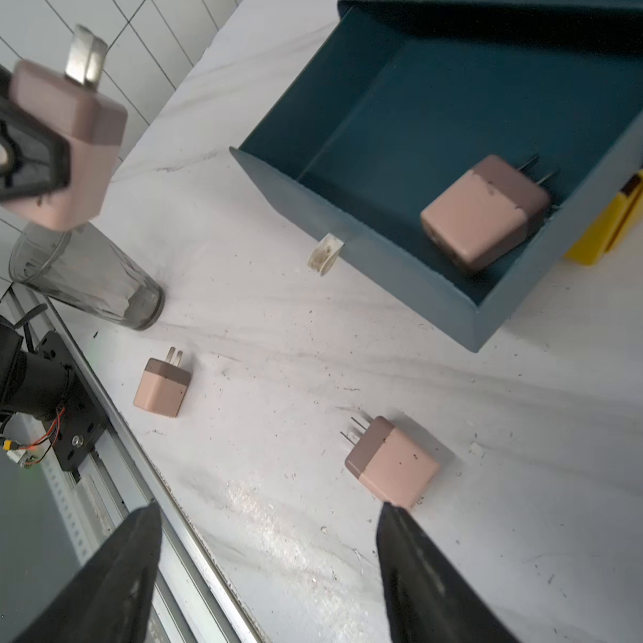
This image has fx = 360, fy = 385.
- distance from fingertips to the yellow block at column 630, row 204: 10 in
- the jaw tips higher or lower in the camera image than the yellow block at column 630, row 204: lower
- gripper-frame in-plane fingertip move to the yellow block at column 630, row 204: right: 8 in; up: 2 in
